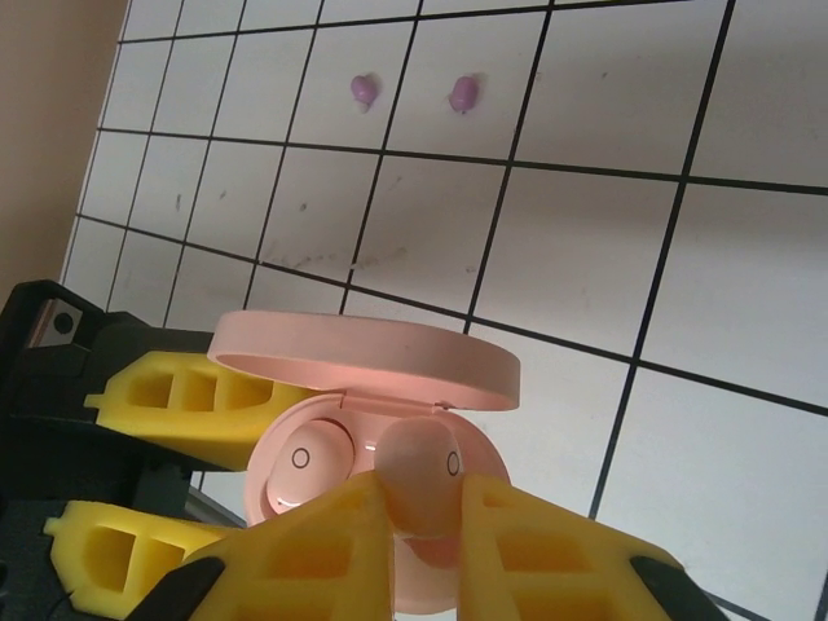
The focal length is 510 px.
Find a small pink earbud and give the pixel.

column 417, row 472

